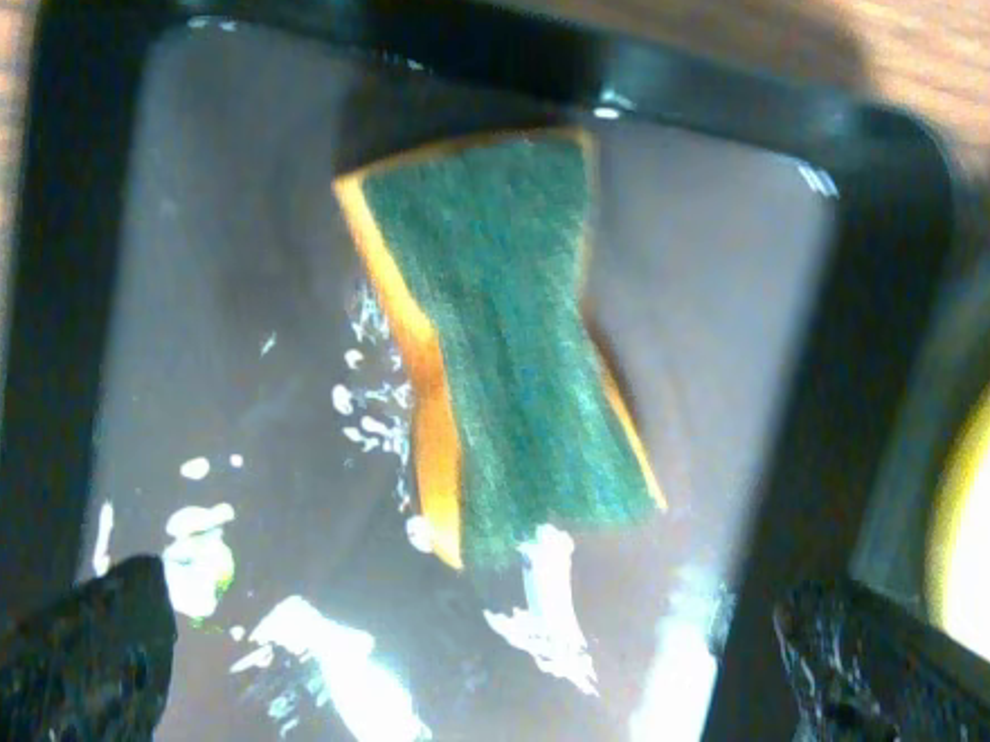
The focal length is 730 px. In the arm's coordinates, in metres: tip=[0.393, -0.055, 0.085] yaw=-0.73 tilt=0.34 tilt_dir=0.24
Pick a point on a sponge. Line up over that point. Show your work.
Sponge: pixel (466, 210)
Going straight down, the gripper lands at: (415, 433)
Gap right in the picture ≈ 0.011 m
Gap up in the picture ≈ 0.050 m
Picture right, in the arm's axes = (cos(yaw), sin(yaw)) = (cos(-0.73), sin(-0.73)) = (0.745, -0.667)
Picture up, in the arm's axes = (-sin(yaw), cos(yaw)) = (0.667, 0.745)
Move = gap right * picture right + gap up * picture up = 0.011 * (0.745, -0.667) + 0.050 * (0.667, 0.745) = (0.042, 0.030) m
Goal = tip + move = (0.393, -0.055) + (0.042, 0.030) = (0.435, -0.025) m
Distance to move = sqrt(0.042^2 + 0.030^2) = 0.052 m
Lined up to begin with (within 0.02 m)? 0.052 >= 0.02, so no
